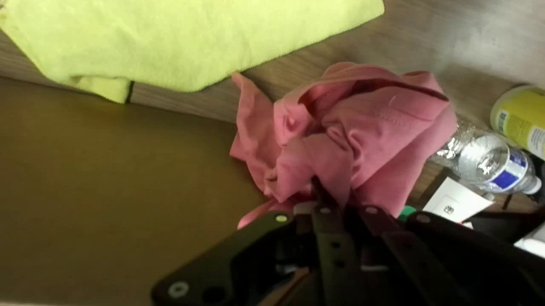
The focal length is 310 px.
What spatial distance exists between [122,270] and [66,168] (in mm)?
114

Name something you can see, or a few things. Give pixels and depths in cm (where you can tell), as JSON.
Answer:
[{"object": "clear plastic bottle", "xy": [496, 163]}, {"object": "yellow container", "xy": [521, 119], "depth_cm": 35.5}]

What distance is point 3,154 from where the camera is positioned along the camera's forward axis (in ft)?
0.77

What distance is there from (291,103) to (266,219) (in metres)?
0.08

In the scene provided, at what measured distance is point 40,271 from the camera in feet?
0.53

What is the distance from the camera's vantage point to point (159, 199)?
23.3 cm

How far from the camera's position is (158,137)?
31.6 centimetres

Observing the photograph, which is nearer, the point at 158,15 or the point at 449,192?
the point at 158,15

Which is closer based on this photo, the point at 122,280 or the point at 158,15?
the point at 122,280

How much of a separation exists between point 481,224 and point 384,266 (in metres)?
0.49

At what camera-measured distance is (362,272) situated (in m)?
0.09

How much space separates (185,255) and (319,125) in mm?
114

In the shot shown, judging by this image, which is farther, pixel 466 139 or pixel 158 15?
pixel 466 139

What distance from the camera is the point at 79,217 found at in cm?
19.9

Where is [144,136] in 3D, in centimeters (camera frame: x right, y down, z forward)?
(-12.9, -1.8, 31.0)

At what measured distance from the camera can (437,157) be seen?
16.36 inches

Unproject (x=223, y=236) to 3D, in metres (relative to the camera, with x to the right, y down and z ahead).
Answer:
(-0.035, 0.056, 0.215)

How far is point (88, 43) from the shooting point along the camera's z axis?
324mm
